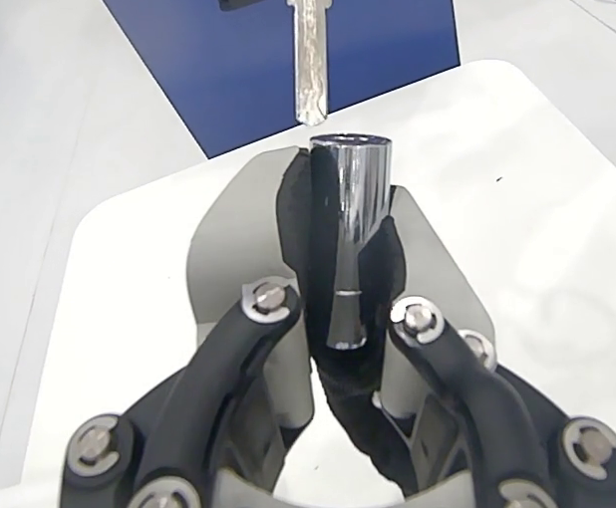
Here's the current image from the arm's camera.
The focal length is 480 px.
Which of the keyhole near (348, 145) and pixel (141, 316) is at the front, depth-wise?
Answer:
The keyhole near (348, 145).
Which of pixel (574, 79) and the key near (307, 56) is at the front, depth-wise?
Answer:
The key near (307, 56).
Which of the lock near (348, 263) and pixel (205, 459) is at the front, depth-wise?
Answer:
Pixel (205, 459).
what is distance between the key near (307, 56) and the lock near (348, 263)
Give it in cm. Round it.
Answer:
Approx. 5 cm.
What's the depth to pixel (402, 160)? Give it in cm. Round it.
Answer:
Approx. 52 cm.
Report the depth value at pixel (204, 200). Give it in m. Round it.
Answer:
Approx. 0.59 m.
